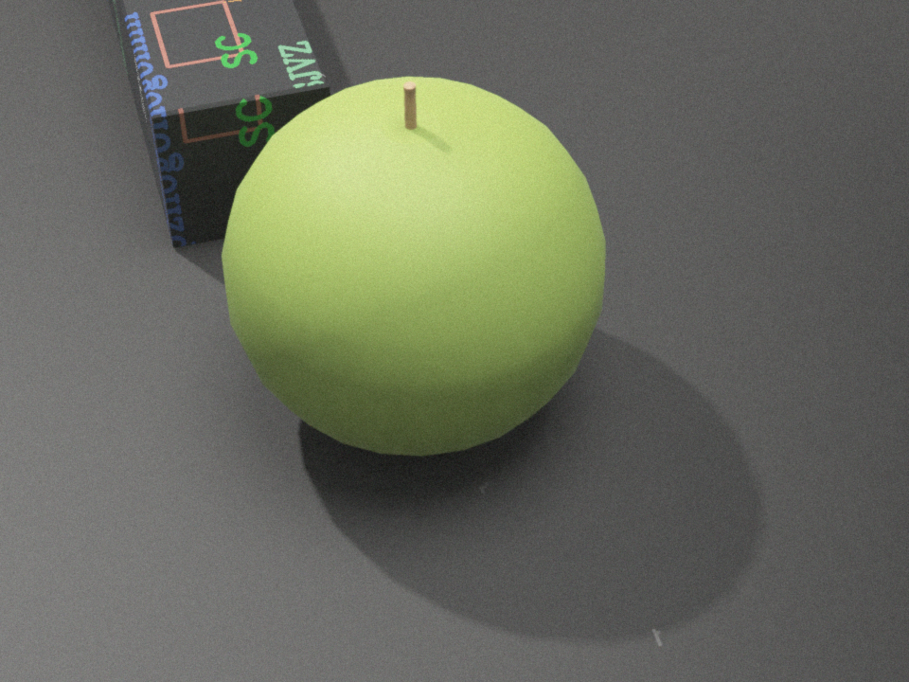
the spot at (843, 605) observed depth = 35.1 cm
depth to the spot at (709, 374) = 39.9 cm
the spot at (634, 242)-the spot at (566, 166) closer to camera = the spot at (566, 166)
